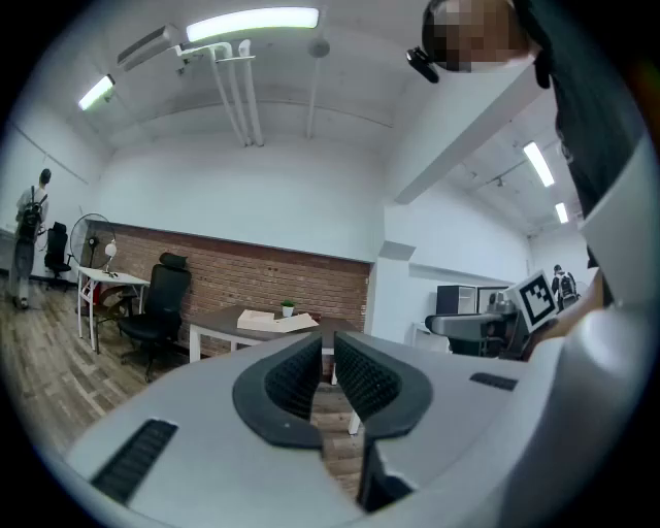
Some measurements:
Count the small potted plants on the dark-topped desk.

There is one small potted plant on the desk.

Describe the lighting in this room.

Bright, from ceiling lights

which one is more distant pixel (359, 237) or the box seen at (274, 324)

pixel (359, 237)

If you stretched a string from the box seen at (274, 324) straight to pixel (407, 149), how long would it be?

7 ft

If I'm looking through this camera, how far away is pixel (446, 298)?

6 ft

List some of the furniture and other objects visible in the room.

There are desks, black office chairs, a standing fan, a small potted plant and ceiling lights.

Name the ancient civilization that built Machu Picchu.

The Inca civilization built Machu Picchu.

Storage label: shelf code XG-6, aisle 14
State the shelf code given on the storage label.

XG-6

